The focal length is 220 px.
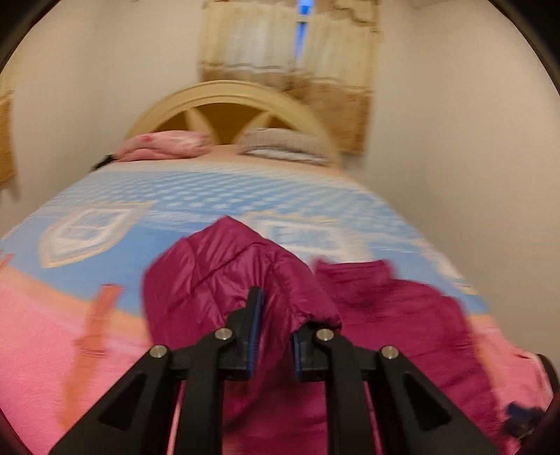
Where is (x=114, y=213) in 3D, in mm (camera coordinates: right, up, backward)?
(-462, 76, -501)

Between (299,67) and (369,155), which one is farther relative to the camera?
(369,155)

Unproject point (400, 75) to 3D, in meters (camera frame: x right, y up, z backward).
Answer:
(1.121, 1.456, -1.232)

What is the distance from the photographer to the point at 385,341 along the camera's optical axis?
27.7cm

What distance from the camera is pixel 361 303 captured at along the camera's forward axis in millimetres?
342

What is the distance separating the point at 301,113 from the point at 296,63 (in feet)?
1.387

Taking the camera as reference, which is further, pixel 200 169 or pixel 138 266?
pixel 200 169

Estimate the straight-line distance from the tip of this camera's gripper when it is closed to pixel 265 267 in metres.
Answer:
0.026

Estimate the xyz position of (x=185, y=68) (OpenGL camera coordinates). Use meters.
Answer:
(-0.671, 1.307, -1.150)

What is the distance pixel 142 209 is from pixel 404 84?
2147 millimetres

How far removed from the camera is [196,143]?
1084 mm

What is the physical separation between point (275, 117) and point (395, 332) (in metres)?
1.529

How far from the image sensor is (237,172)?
951 mm

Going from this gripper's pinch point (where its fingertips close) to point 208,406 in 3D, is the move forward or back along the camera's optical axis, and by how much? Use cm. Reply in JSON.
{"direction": "back", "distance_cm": 8.6}

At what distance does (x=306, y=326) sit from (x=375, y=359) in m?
0.042

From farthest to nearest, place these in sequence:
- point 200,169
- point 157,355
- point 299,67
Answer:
point 299,67 > point 200,169 > point 157,355

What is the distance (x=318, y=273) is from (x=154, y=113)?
1690mm

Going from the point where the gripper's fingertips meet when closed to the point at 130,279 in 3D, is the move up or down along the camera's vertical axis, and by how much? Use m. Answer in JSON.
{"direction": "down", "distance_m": 0.037}

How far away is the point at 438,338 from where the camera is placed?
267 millimetres

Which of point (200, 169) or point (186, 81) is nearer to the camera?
point (200, 169)

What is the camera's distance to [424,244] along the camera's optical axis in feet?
2.009

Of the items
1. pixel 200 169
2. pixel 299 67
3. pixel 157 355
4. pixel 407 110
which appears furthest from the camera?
pixel 407 110

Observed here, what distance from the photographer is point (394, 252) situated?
1.779 ft

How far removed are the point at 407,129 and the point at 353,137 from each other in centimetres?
59.5

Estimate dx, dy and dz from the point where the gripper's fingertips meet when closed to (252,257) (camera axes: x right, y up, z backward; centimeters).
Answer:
(-1.5, 2.2, -2.8)

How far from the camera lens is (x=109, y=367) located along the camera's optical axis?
18.2 cm

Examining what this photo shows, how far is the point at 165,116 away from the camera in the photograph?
1.295 meters
